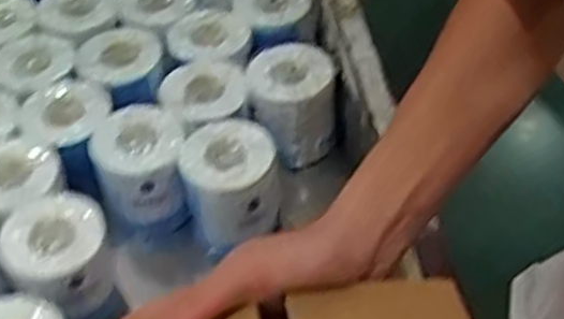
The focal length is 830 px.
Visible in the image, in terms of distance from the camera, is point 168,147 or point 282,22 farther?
point 282,22

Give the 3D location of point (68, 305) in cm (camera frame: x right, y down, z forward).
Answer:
(-19.2, 13.1, 74.2)

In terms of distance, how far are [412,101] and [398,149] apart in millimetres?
34

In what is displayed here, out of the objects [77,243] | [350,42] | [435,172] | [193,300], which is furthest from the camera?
[350,42]

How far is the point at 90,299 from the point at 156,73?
0.853ft

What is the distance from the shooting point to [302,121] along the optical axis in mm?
882

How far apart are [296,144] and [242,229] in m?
0.119

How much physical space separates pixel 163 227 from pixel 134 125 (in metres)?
0.111

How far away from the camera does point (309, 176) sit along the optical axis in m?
0.934

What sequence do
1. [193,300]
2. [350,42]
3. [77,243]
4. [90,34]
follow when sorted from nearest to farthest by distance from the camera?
[193,300], [77,243], [350,42], [90,34]

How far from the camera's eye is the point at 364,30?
0.845 metres

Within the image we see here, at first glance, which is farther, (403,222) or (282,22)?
(282,22)

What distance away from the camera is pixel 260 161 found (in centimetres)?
80.8

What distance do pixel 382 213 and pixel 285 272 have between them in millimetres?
63

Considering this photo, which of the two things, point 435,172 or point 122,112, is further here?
point 122,112

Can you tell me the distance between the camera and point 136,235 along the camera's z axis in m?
0.874

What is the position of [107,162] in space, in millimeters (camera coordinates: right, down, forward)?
(-171, 3, 814)

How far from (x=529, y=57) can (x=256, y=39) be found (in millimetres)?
478

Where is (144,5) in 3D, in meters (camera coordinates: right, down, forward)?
(-0.162, -0.180, 0.971)

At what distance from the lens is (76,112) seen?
0.861 meters

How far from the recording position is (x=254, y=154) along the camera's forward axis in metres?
0.812

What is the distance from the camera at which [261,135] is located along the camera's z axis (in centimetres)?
82.5

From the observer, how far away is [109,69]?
0.902 m
